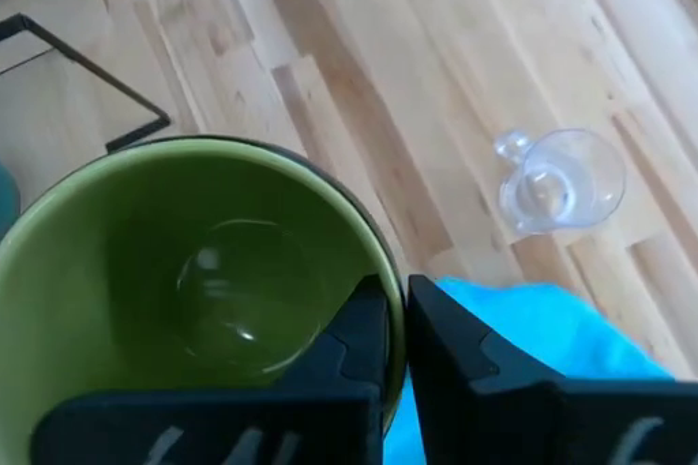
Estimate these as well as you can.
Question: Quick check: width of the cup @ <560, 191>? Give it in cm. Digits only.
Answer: 11.1

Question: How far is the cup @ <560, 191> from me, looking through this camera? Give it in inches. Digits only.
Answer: 15.8

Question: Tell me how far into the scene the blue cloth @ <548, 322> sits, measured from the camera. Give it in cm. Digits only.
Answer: 35.9

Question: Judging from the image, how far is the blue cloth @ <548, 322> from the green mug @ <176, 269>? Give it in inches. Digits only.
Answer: 12.3

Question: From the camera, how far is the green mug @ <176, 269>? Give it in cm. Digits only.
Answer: 14.0

